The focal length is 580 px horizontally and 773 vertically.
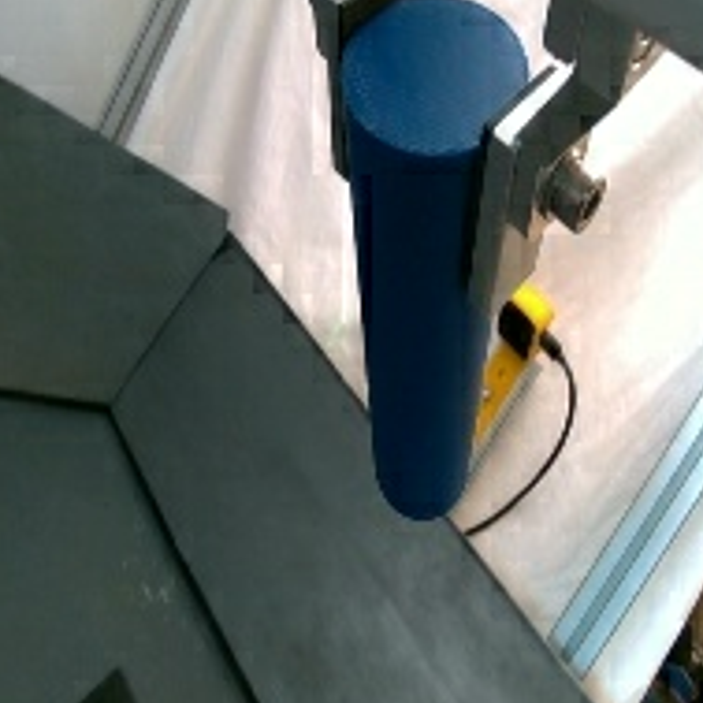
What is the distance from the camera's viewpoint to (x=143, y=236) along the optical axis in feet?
2.084

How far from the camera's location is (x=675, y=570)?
50.4 cm

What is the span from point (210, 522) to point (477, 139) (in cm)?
47.0

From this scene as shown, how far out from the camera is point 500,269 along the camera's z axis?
0.396 ft

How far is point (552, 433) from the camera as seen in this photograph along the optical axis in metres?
0.595

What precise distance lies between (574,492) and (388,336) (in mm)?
482

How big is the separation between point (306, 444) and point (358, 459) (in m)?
0.052

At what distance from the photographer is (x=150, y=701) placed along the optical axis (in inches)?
16.02

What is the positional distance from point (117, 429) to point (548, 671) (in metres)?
0.433

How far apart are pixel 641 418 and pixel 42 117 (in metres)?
0.604

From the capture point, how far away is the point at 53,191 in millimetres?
555

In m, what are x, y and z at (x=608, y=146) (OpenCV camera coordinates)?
(0.276, -0.165, 0.602)

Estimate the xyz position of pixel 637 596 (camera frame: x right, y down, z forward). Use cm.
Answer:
(25.7, 16.5, 50.8)

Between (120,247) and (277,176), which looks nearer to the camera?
(120,247)

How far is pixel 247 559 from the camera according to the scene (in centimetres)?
51.4

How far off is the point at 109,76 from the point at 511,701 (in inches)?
36.28

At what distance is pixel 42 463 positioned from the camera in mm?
498

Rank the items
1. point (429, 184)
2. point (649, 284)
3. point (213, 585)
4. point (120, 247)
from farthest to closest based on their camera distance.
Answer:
point (120, 247)
point (649, 284)
point (213, 585)
point (429, 184)

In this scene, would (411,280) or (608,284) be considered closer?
(411,280)

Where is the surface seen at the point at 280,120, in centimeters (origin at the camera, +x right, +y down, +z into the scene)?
(-9.8, -24.3, 81.7)

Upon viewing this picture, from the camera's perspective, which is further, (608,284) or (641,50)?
(608,284)

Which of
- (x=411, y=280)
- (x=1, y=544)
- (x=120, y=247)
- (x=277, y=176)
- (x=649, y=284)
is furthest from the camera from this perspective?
(x=277, y=176)

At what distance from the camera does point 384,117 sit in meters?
0.116
